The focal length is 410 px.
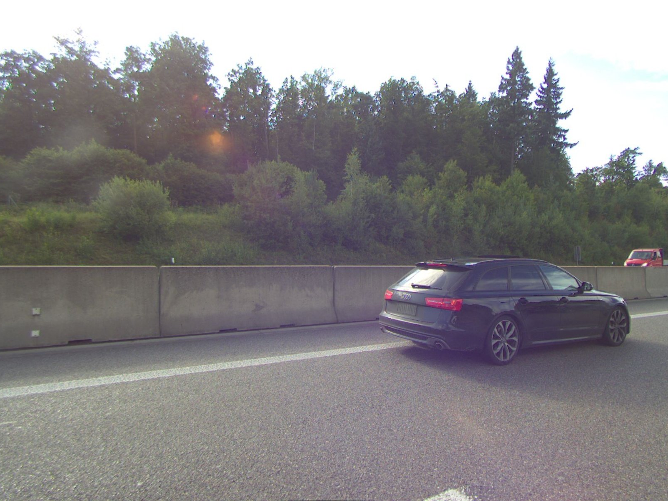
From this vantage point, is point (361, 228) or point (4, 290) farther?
point (361, 228)

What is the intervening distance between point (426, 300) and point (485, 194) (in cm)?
4864

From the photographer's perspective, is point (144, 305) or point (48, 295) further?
point (144, 305)

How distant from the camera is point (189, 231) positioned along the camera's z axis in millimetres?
29931

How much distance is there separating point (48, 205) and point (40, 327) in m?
27.2

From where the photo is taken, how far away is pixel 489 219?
4425 centimetres

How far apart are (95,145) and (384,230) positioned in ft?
84.5

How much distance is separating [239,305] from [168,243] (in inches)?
882

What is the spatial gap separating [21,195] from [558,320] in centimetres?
3802

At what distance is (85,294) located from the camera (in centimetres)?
651

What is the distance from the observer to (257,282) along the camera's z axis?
7.98 meters

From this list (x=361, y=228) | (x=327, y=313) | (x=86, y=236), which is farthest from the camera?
(x=361, y=228)

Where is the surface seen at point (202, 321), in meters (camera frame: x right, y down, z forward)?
(-2.34, 1.22, 7.27)

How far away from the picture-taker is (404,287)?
5.74 meters

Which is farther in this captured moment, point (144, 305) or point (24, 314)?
point (144, 305)

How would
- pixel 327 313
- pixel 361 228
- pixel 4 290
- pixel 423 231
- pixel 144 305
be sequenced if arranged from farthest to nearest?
pixel 423 231
pixel 361 228
pixel 327 313
pixel 144 305
pixel 4 290

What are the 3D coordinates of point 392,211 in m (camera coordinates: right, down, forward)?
(5.40, -3.49, 38.05)

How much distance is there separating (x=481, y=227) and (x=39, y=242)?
38.8m

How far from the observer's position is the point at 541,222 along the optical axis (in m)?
49.8

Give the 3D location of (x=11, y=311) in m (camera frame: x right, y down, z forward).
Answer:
(-4.75, 0.87, 6.00)

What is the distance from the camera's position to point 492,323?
18.8 feet

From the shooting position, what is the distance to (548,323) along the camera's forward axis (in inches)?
243

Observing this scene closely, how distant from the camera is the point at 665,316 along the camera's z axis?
10.5m
